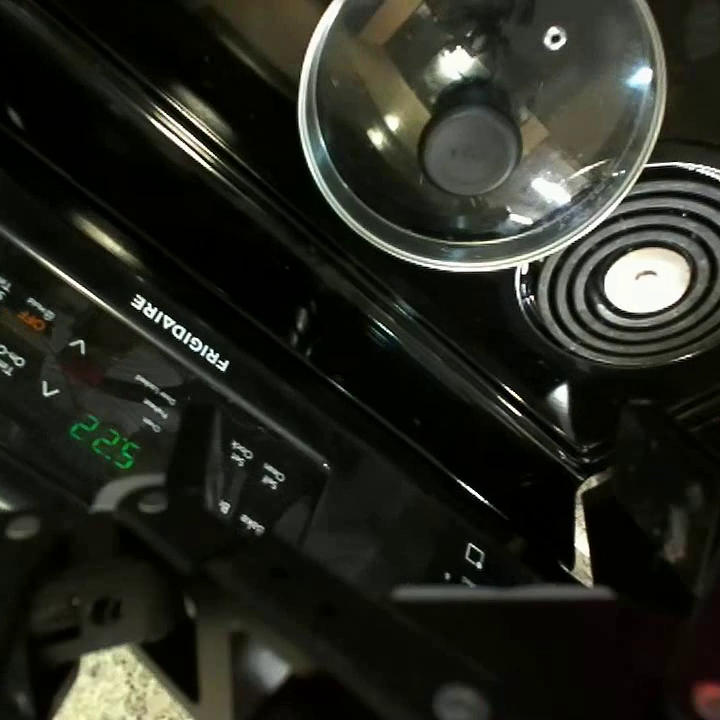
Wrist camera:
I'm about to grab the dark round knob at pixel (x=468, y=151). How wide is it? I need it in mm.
51
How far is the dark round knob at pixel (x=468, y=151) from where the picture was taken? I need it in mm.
387
